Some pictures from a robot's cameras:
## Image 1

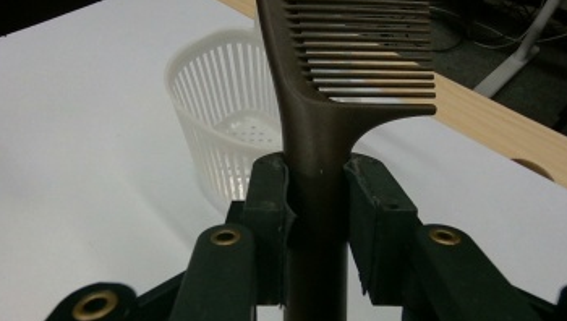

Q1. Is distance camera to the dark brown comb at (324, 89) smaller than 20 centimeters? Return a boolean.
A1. true

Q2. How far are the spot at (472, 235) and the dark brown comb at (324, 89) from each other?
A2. 23.6 centimeters

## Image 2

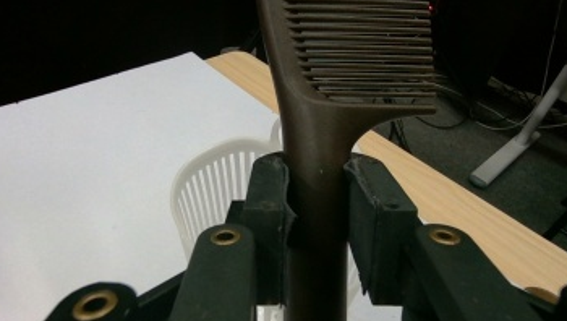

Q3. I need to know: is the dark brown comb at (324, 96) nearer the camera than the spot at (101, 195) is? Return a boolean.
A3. true

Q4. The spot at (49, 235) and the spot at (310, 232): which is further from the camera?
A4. the spot at (49, 235)

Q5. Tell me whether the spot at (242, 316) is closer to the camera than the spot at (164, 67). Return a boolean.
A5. true

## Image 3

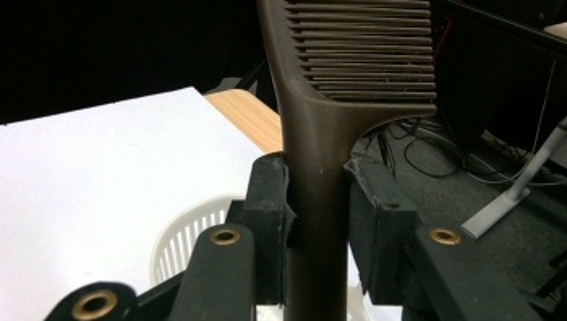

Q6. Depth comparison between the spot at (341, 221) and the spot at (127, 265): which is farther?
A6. the spot at (127, 265)

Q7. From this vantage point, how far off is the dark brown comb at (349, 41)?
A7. 8.5 centimeters

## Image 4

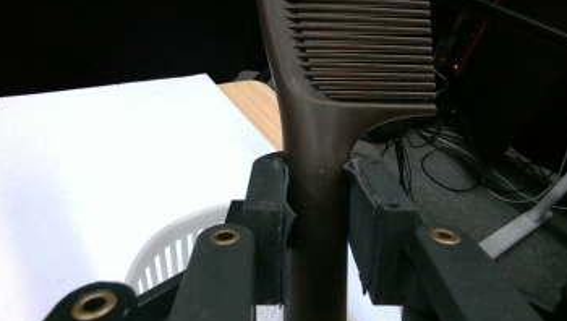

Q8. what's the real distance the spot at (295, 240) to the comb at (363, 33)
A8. 5.4 centimeters

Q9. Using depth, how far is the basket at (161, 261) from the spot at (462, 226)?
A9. 137.6 centimeters

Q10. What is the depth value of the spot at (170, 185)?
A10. 33.2 centimeters

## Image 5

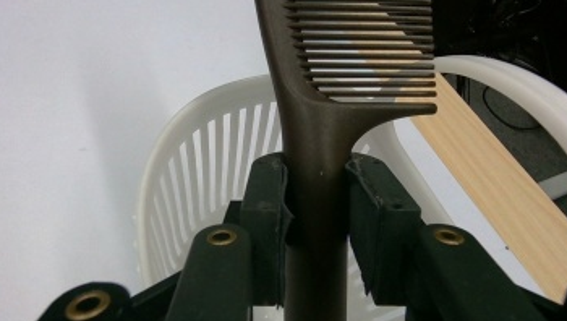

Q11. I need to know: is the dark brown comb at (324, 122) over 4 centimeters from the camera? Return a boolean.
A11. true

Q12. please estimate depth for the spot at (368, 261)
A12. 7.9 centimeters

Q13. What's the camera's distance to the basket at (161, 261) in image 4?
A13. 18.4 centimeters

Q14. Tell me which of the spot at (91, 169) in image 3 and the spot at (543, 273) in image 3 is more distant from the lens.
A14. the spot at (543, 273) in image 3

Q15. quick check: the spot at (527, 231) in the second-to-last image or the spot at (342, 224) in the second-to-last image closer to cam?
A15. the spot at (342, 224) in the second-to-last image

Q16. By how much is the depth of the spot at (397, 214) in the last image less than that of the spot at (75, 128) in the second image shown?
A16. 33.4 centimeters

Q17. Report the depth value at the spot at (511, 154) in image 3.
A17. 166.7 centimeters

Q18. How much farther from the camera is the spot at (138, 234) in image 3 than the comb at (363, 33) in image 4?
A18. 24.1 centimeters

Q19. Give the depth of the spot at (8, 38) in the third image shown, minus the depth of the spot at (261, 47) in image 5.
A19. 32.0 centimeters

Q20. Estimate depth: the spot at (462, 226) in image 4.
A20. 132.5 centimeters

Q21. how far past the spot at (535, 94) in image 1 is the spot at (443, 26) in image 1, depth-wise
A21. 29.3 centimeters

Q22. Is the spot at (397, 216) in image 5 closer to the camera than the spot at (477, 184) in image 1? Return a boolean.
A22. true

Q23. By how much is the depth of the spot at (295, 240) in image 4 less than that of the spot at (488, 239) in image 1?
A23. 17.2 centimeters

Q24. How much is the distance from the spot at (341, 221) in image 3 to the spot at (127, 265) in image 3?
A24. 26.8 centimeters

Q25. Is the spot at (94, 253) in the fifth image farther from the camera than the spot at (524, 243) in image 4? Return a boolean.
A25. false

